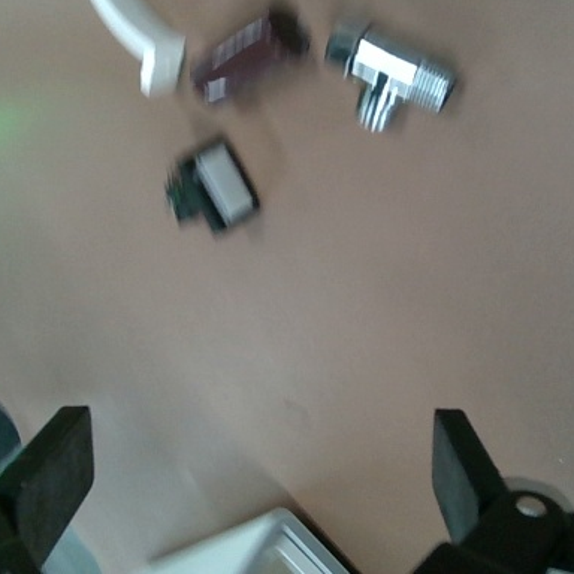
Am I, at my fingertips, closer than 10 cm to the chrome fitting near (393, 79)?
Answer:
no
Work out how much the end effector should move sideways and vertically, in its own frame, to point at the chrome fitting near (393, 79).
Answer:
right 5.2 cm; up 11.6 cm
